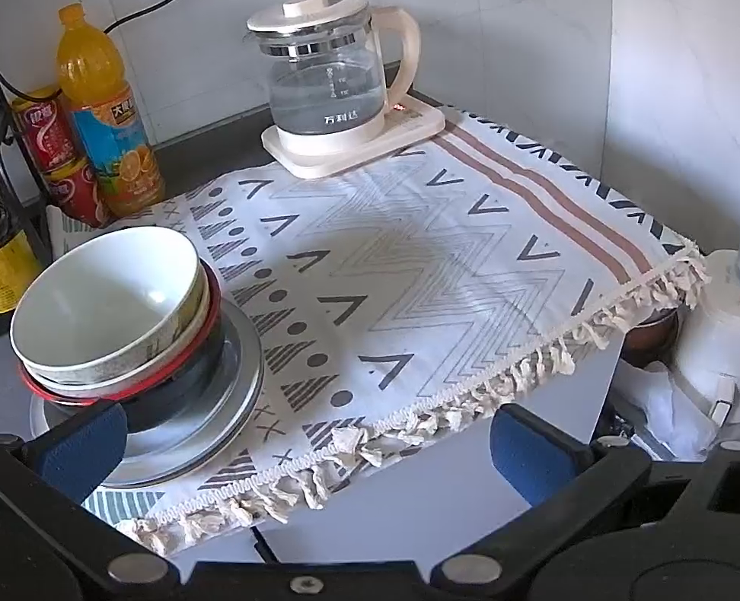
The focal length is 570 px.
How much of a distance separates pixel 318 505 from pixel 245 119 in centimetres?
57.3

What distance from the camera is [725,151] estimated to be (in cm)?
96.6

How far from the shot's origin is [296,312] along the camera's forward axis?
1.723 feet

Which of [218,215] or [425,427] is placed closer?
[425,427]

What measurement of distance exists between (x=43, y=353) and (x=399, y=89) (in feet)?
1.852

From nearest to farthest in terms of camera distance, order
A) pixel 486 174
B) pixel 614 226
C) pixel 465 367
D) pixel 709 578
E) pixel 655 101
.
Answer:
pixel 709 578 < pixel 465 367 < pixel 614 226 < pixel 486 174 < pixel 655 101

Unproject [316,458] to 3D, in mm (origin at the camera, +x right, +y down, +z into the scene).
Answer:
(-39, 119, 417)

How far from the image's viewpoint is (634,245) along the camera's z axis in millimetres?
544

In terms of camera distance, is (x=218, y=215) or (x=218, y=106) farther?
(x=218, y=106)

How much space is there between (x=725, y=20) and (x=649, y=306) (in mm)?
713

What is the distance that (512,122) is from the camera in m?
1.076

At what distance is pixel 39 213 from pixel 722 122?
1193mm

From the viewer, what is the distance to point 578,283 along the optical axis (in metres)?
0.515

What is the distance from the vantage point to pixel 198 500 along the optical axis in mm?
391

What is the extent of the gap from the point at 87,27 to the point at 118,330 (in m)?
0.385

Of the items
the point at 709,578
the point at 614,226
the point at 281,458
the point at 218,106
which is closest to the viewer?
the point at 709,578

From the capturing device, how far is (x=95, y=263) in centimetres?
42.8

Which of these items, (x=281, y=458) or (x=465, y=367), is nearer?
(x=281, y=458)

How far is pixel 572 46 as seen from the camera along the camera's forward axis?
1044 mm

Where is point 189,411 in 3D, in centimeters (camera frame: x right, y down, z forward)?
(-12.7, 8.0, 38.6)

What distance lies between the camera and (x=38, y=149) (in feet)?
1.965

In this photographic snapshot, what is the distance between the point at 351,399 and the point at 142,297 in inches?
7.40

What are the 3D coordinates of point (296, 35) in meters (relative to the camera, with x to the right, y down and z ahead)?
(-0.079, -0.302, 0.594)
